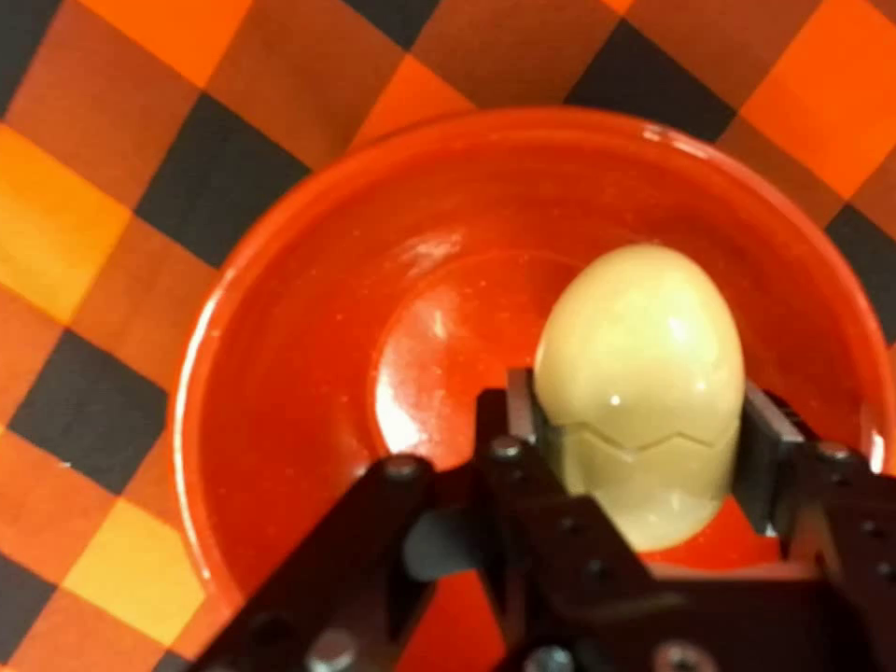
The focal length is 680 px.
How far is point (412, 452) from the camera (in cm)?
21.6
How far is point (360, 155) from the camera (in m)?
0.14
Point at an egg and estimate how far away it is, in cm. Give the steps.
Position in the image: (637, 381)
Endpoints: (605, 254), (687, 537)
Span in pixels = sqrt((687 - 605)^2 + (537 - 254)^2) = 295 px
Actual span: about 6.4 cm
Depth = focal length * actual span / span in pixels = 680 * 6.4 / 295 = 14.8 cm
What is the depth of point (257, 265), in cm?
14.8
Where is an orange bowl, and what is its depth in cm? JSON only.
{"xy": [401, 269], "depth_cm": 19.4}
